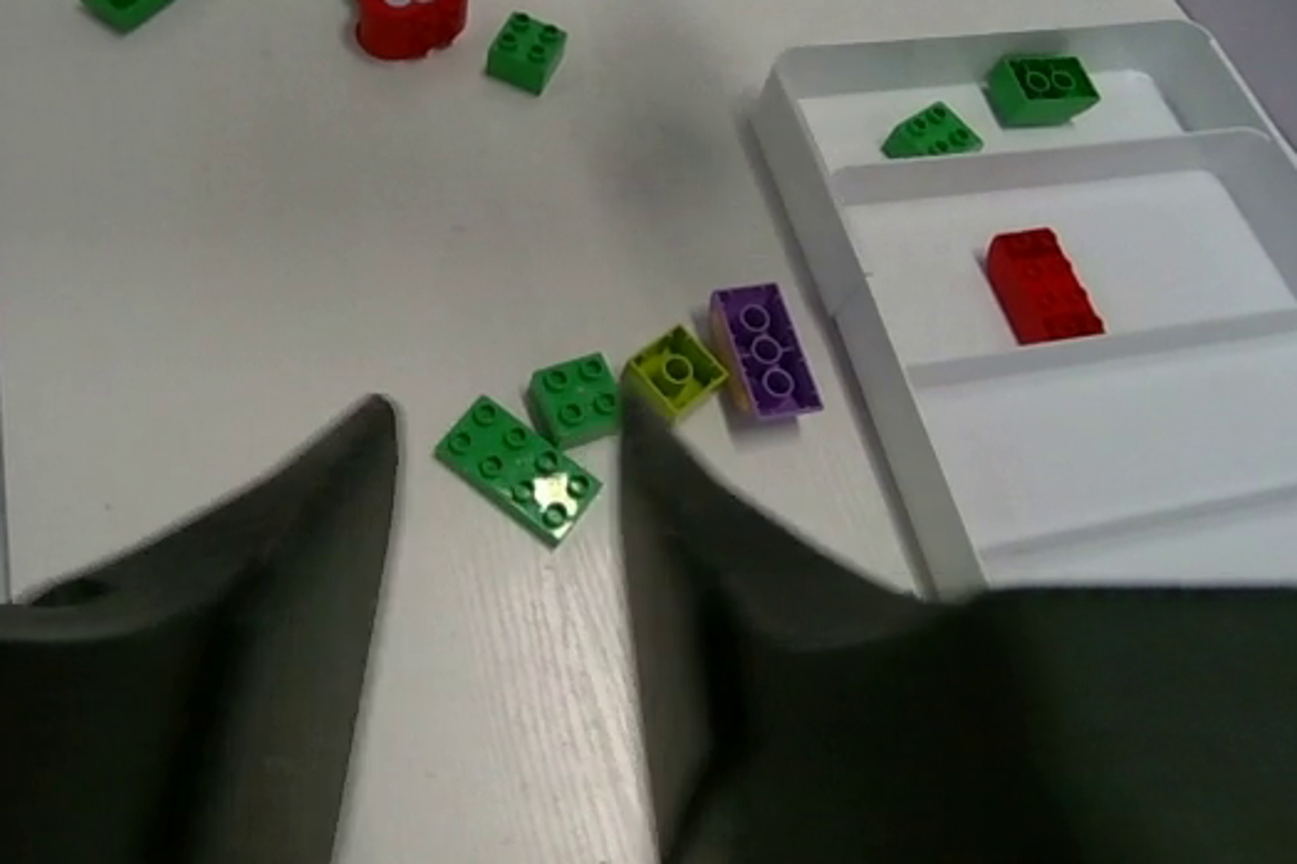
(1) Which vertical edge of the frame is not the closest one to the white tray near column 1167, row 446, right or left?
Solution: left
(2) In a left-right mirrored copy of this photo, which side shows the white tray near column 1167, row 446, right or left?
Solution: left
